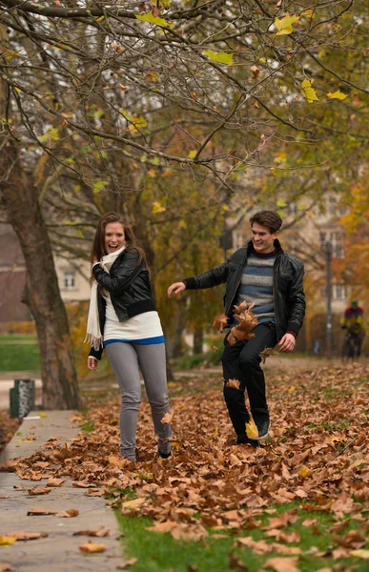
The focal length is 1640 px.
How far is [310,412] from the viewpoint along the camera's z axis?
18.4m

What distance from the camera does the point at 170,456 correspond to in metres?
13.4

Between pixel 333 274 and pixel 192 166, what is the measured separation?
62490 millimetres

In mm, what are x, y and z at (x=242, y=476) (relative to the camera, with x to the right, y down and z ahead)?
(387, 1266, 10907)

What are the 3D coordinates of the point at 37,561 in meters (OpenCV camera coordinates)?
(-0.70, 1.31, 7.77)

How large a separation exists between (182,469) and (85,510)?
2243 mm

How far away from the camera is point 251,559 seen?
288 inches

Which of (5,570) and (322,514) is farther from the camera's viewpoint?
(322,514)

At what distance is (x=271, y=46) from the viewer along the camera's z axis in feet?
45.7

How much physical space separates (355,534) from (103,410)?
19.4 m

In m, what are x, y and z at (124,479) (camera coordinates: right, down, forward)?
(-0.42, 1.35, 11.44)

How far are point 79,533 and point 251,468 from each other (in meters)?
2.96

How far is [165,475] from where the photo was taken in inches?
451

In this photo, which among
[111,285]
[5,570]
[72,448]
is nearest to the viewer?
[5,570]

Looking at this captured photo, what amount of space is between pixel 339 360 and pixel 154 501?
153 ft

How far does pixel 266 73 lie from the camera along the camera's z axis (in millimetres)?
17815

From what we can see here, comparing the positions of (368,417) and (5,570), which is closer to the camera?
(5,570)

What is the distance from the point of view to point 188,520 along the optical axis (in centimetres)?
889

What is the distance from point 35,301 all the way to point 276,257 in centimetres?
1673

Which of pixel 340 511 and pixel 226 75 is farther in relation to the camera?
pixel 226 75

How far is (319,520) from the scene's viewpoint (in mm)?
8731

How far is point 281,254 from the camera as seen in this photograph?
13.3 metres

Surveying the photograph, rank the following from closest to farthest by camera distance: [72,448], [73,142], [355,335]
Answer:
[72,448] < [73,142] < [355,335]
